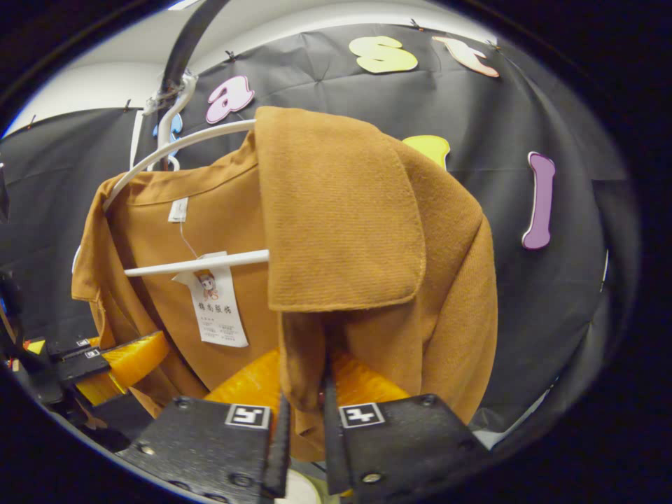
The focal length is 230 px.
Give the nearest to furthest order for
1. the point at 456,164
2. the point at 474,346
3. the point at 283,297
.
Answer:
the point at 283,297 → the point at 474,346 → the point at 456,164

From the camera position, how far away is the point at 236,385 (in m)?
0.078

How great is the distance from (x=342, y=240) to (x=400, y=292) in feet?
0.096

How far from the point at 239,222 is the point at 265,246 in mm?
25

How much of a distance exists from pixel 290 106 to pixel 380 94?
0.842ft

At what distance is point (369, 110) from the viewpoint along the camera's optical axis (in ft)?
1.545

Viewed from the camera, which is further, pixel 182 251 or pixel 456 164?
pixel 456 164

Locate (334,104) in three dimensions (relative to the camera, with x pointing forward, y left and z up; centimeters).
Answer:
(48.9, -1.3, 45.1)

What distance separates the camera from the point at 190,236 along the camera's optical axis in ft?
0.460

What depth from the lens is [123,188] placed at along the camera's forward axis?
0.125m

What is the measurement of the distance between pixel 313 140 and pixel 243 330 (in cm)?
15.4

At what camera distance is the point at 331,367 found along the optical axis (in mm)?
99

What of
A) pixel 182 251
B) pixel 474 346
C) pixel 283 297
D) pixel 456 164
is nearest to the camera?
pixel 283 297

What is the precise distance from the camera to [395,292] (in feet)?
0.252

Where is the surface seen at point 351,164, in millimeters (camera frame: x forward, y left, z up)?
(82, -7, 39)

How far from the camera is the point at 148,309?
0.159 m

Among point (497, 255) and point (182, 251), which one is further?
point (497, 255)

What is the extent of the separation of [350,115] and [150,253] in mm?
563

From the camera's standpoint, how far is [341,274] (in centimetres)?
7.3

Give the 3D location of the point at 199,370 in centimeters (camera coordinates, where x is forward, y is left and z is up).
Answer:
(16.9, 13.4, -13.9)

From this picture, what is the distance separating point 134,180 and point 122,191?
0.018m

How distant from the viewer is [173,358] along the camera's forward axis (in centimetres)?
16.1
